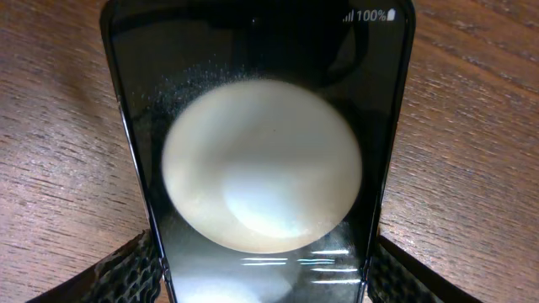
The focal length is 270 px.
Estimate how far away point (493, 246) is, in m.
0.101
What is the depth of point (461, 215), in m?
0.096
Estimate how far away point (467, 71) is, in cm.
7.6
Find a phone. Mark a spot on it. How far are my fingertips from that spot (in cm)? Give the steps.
Where the fingertips would meet: at (267, 248), depth ≈ 9.5 cm
Phone: at (188, 45), depth ≈ 6.8 cm
Forward = object depth - fingertip depth = 6.8 - 9.5 = -2.7 cm
Right of the fingertips ≈ -2.0 cm
Down from the fingertips ≈ -6.0 cm
Total distance = sqrt(forward^2 + right^2 + down^2) = sqrt((-2.7)^2 + (-2.0)^2 + (-6.0)^2) = 6.9 cm
